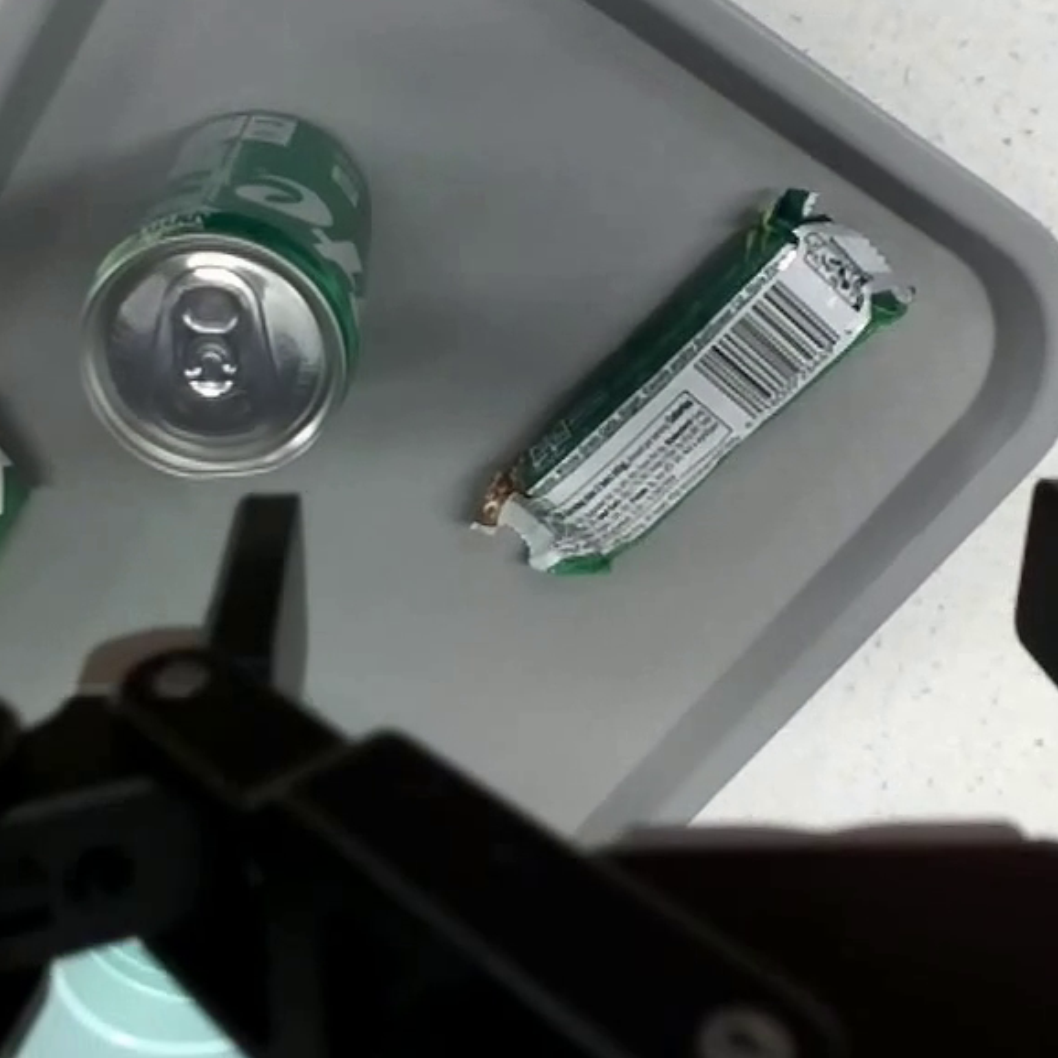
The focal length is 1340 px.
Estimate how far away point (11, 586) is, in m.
0.418
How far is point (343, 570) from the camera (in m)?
0.415
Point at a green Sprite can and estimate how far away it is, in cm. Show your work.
Pixel: (226, 288)
Opposite edges: (94, 281), (358, 306)
Span in pixels = √((358 - 94)² + (306 - 281)²) = 265 px
Actual span ≈ 5.3 cm
Distance from the camera = focal length · actual span / span in pixels = 1340 · 5.3 / 265 = 26.8 cm
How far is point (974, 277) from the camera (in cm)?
37.3
